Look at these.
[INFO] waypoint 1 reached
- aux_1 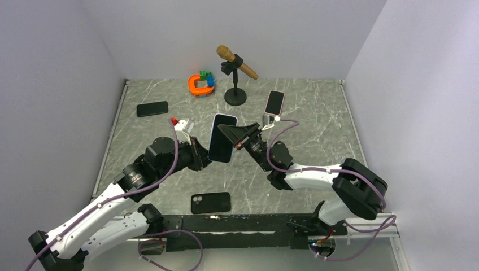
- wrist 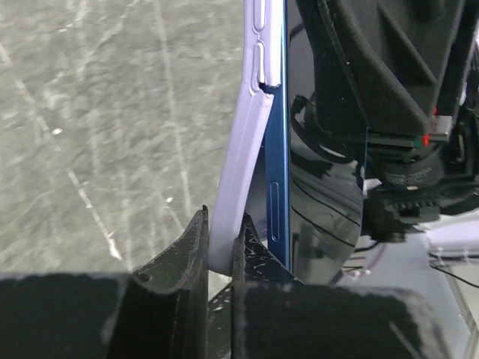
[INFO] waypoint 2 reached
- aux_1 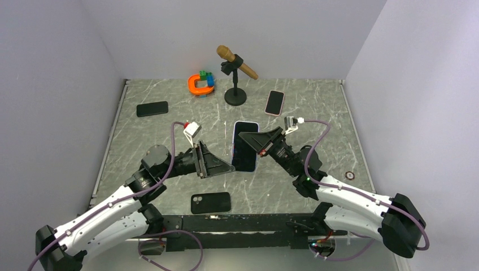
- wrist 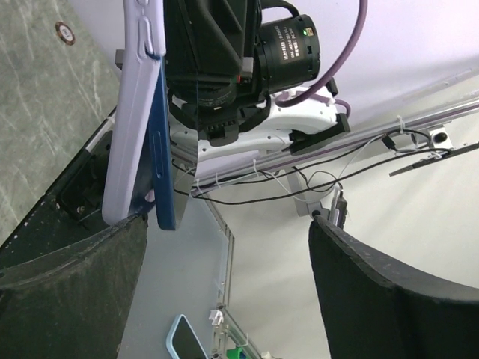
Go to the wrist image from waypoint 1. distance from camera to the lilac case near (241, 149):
111 millimeters
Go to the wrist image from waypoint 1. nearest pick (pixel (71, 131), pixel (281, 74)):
pixel (281, 74)
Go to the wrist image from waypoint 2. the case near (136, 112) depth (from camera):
109 millimeters
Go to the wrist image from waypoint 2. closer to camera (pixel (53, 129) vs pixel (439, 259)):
pixel (53, 129)
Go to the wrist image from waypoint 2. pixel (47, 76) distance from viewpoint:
490 millimeters
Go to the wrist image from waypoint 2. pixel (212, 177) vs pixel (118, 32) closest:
pixel (118, 32)
